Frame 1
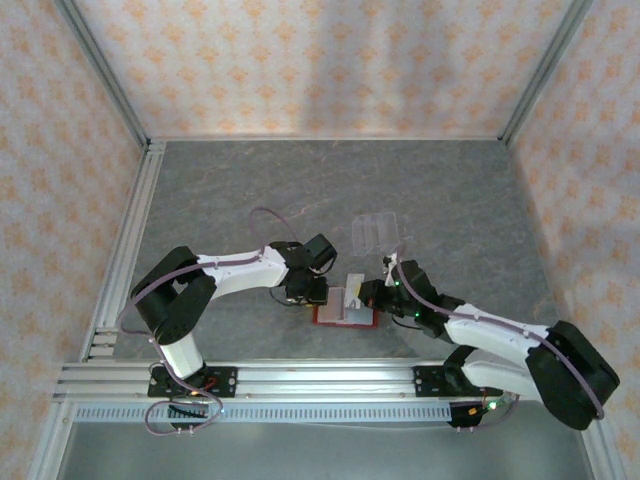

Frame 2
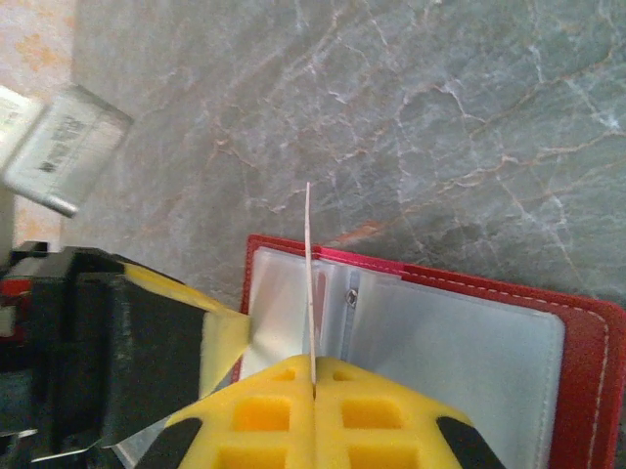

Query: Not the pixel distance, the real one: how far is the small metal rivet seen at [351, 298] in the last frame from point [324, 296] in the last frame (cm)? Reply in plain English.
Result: Looks like 1.2 centimeters.
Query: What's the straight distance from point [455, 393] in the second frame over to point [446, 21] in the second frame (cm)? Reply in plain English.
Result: Close to 12.1 centimeters.
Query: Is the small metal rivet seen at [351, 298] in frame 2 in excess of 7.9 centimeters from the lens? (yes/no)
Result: yes
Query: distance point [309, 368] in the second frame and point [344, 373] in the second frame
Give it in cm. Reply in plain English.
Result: Just about 0.8 centimeters.
